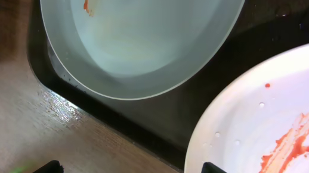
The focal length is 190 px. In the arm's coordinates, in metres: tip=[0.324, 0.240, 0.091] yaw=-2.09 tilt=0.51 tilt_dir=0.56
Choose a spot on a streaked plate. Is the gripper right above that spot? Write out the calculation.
Streaked plate: at (275, 131)
Where the gripper would land: (177, 120)
Gap right in the image ~ 0.073 m
Gap up in the image ~ 0.005 m, ignoring height (the point only appears below the landing spot because of the viewpoint)
Image right, in the arm's axes = (cos(yaw), sin(yaw)) = (cos(-2.09), sin(-2.09)) = (-0.496, -0.868)
Image up, in the arm's axes = (-sin(yaw), cos(yaw)) = (0.868, -0.496)
Move = gap right * image right + gap up * image up = 0.073 * (-0.496, -0.868) + 0.005 * (0.868, -0.496) = (-0.032, -0.066) m
Target = tip + move = (0.324, 0.240) + (-0.032, -0.066) = (0.292, 0.174) m
Length of the move = sqrt((-0.032)**2 + (-0.066)**2) = 0.073 m
Lined up (within 0.02 m)? 0.073 >= 0.02, so no
